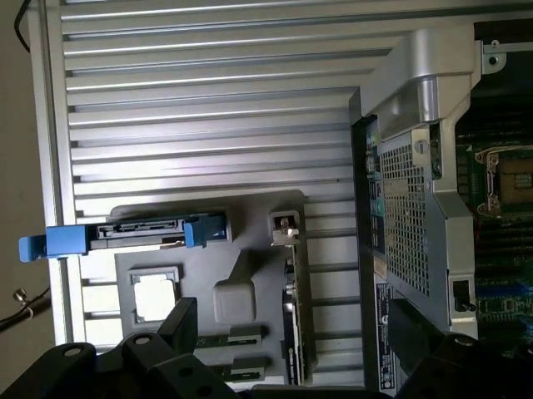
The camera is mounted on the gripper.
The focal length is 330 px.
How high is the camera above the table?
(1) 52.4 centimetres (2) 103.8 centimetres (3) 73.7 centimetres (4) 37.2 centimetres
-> (4)
